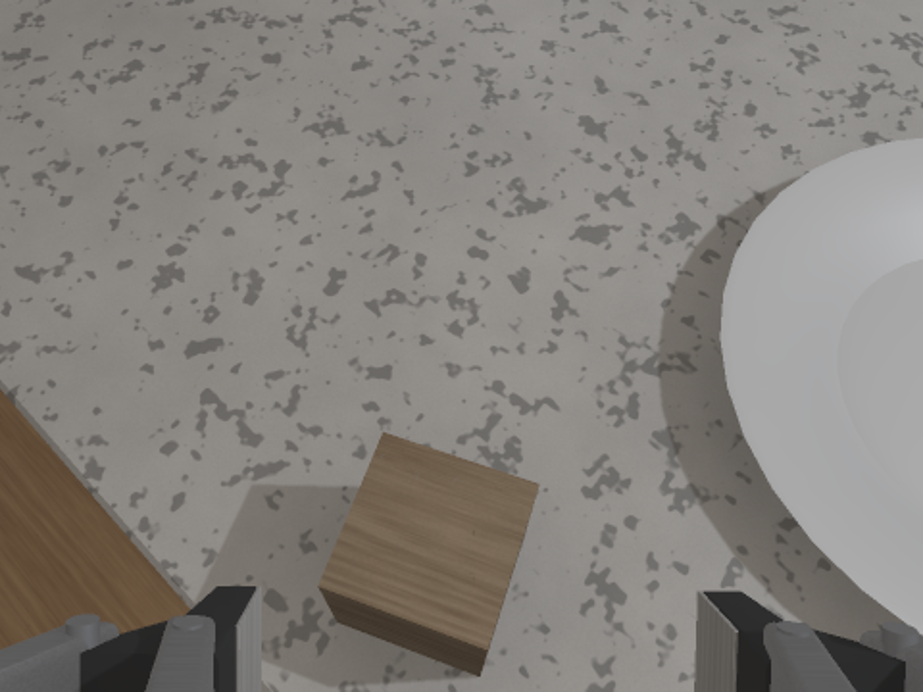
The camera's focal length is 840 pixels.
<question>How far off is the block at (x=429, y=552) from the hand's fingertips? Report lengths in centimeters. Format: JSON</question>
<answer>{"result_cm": 6.1}</answer>
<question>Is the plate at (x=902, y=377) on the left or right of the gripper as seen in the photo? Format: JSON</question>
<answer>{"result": "right"}</answer>
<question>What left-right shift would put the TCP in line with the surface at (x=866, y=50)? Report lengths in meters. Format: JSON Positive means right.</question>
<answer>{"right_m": 0.173}</answer>
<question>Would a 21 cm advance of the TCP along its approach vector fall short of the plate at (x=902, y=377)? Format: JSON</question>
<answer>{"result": false}</answer>
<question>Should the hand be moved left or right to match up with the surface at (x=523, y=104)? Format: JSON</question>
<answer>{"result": "right"}</answer>
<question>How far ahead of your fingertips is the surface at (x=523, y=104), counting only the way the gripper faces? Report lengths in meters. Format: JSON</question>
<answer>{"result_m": 0.200}</answer>
